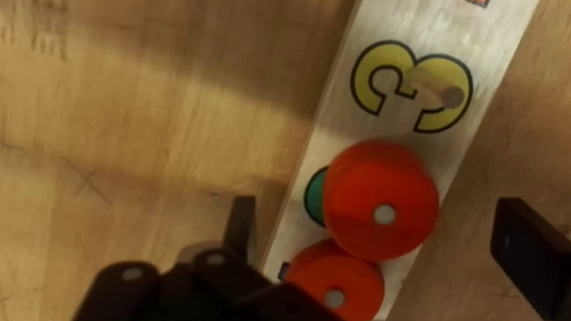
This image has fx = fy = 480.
### Who's farther from the camera here, the spot at (157, 280) or the spot at (171, 4)?
[A] the spot at (157, 280)
[B] the spot at (171, 4)
B

### How far into the scene is the spot at (46, 42), counting from the camera?
[A] 0.330 meters
[B] 0.162 meters
[C] 0.674 meters
B

### Work out which of the spot at (32, 296) and the spot at (367, 42) is closer to the camera.
[A] the spot at (367, 42)
[B] the spot at (32, 296)
A

